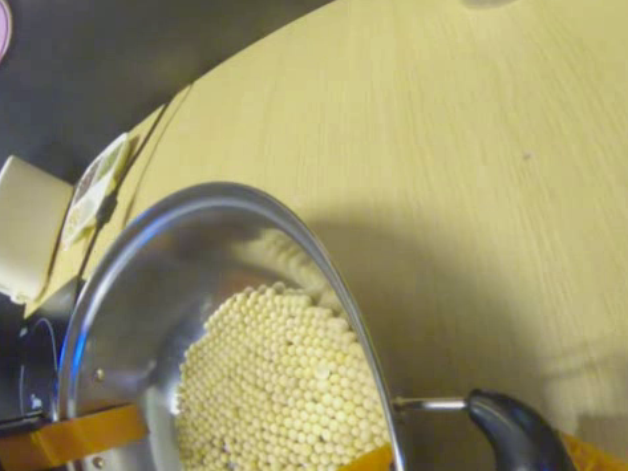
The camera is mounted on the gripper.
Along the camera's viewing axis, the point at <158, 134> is 21 inches out.
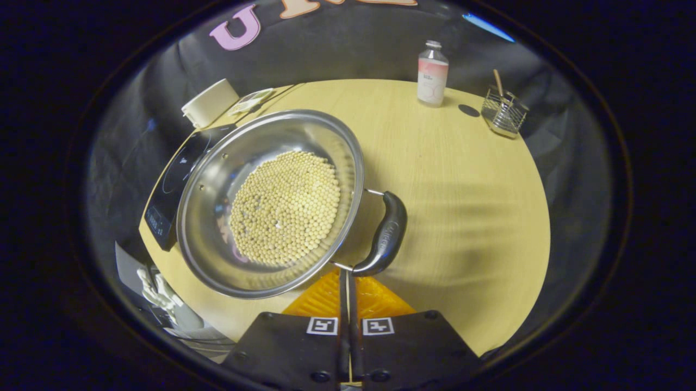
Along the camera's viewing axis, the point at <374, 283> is 5 inches out.
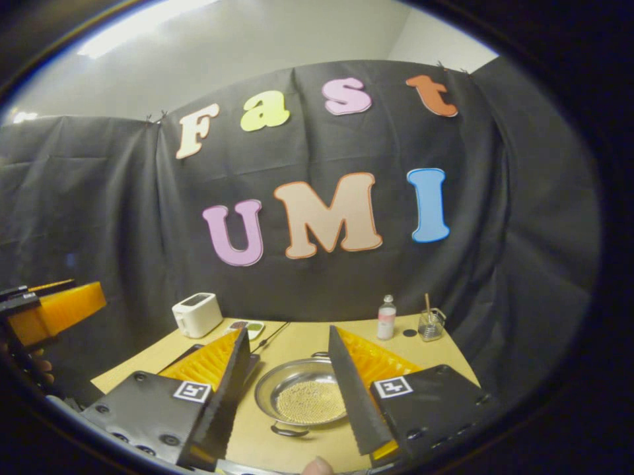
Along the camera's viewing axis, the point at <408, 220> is 29 inches out.
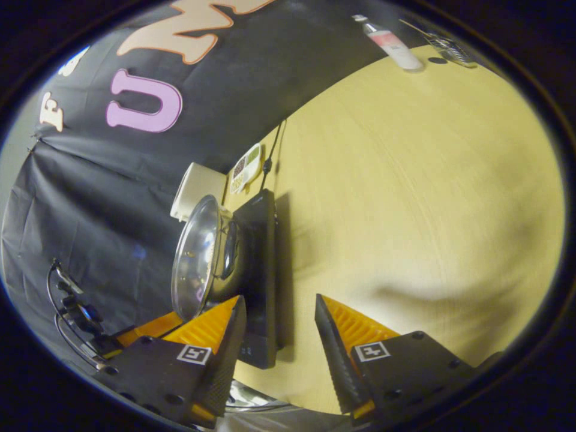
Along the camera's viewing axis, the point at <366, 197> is 10 inches out.
